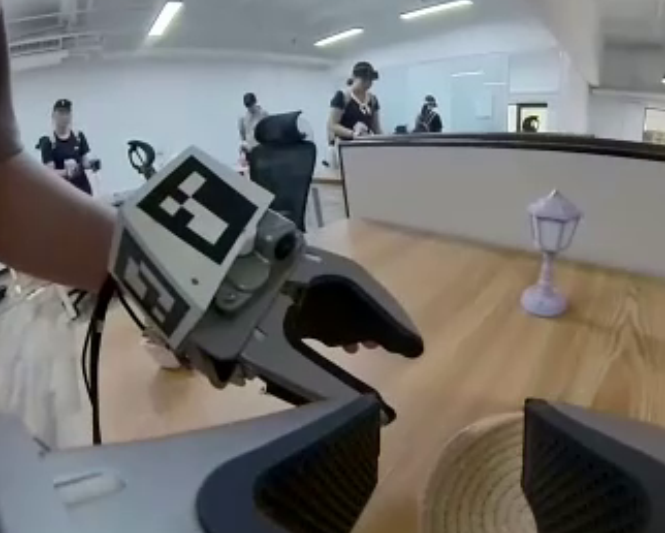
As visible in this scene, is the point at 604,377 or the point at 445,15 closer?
the point at 604,377

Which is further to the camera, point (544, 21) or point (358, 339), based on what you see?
point (544, 21)

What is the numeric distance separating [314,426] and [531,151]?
683 millimetres

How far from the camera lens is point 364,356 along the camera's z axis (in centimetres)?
42.1

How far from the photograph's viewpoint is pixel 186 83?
539.8cm

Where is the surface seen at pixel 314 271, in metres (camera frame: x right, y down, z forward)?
(-0.013, 0.004, 0.237)

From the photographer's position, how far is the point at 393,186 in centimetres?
89.5

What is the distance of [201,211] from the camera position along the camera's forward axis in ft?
0.586

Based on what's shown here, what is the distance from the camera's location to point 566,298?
42.2 cm

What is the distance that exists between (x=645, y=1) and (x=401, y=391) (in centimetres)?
616.7

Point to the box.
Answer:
(482, 531)

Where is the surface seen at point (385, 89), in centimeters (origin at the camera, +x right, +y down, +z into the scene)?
(88.5, -361.4, 585.3)

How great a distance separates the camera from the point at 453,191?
0.736m

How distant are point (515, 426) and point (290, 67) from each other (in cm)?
750.2

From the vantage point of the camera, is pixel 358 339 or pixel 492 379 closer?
pixel 358 339

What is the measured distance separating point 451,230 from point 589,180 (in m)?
0.380

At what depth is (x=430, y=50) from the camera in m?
4.869

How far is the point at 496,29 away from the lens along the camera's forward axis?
12.562 ft
